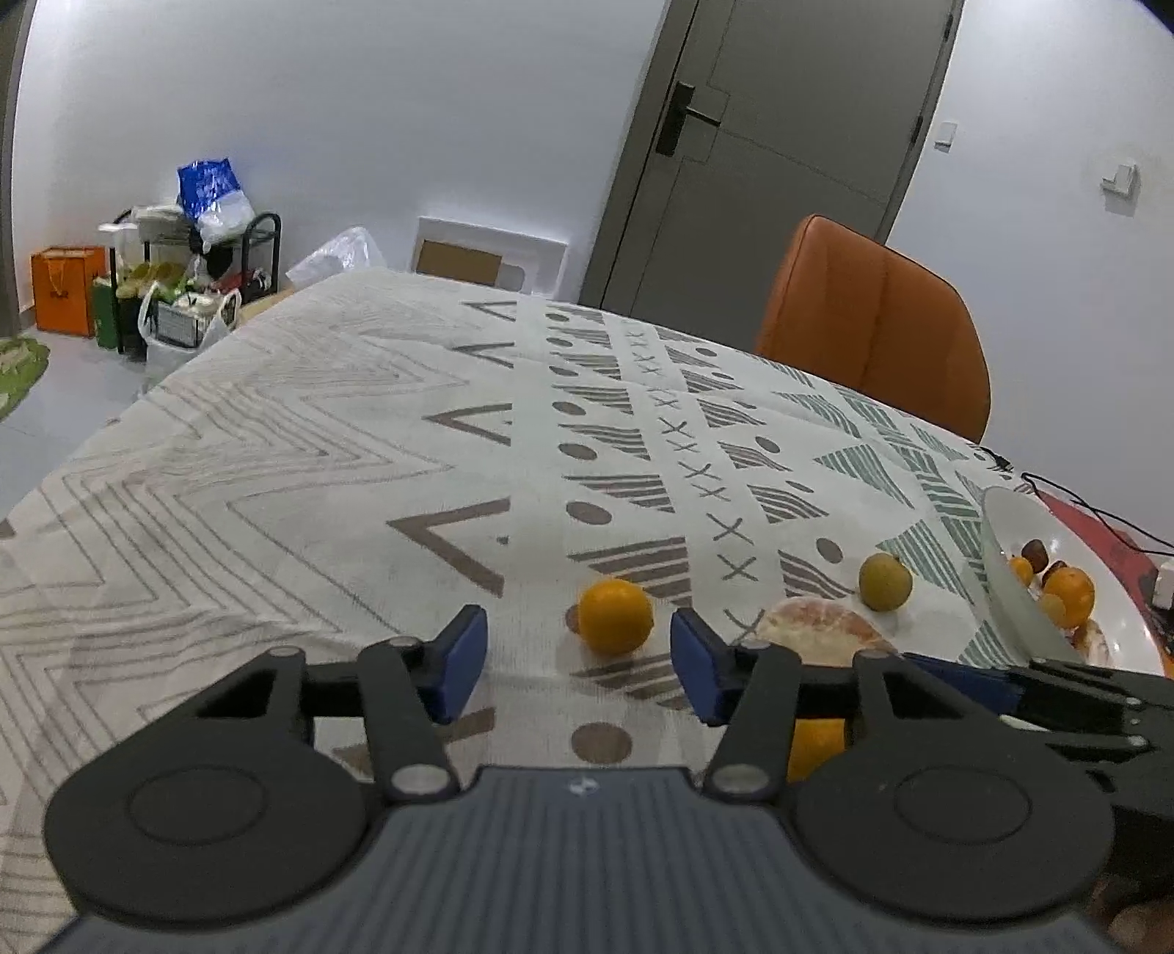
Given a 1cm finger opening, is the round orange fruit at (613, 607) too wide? yes
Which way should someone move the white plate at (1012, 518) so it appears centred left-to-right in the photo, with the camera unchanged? left
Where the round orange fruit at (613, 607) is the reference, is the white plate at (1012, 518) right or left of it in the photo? right
